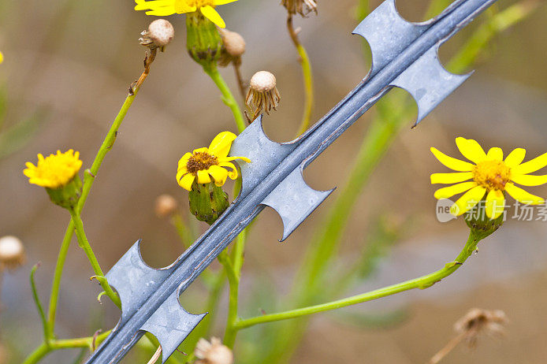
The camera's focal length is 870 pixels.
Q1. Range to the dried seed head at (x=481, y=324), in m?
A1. 0.193 m

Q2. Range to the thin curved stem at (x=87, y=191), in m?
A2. 0.167 m

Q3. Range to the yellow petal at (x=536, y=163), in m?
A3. 0.170 m

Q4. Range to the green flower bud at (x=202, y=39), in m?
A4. 0.178 m

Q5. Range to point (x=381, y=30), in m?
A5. 0.153 m

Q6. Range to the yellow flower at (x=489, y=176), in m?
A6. 0.165 m

